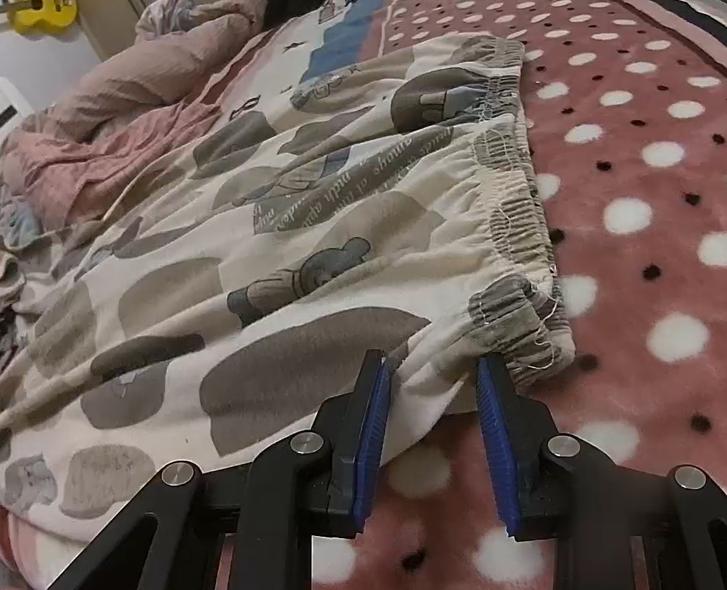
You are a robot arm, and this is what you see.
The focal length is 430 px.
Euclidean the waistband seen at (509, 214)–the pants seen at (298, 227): 10.5cm
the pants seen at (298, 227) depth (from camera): 21.1cm
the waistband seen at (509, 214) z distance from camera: 15.6cm
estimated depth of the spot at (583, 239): 14.8cm
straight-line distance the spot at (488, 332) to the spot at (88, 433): 23.5cm
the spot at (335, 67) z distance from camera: 44.4cm
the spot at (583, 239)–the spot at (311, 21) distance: 85.0cm
